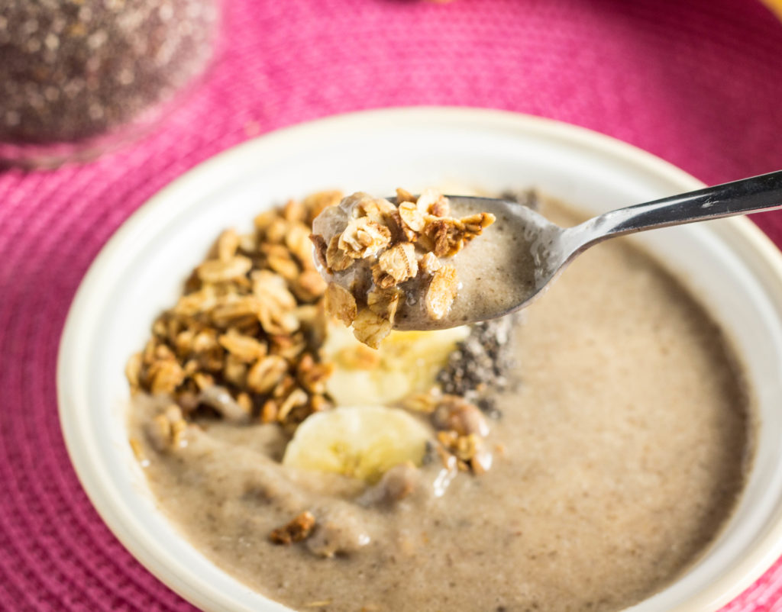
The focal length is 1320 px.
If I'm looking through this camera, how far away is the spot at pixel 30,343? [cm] 29.4
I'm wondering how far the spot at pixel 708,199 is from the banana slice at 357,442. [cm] 8.6
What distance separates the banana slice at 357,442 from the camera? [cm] 27.1
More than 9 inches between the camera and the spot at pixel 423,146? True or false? true
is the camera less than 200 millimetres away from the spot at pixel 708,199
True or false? false
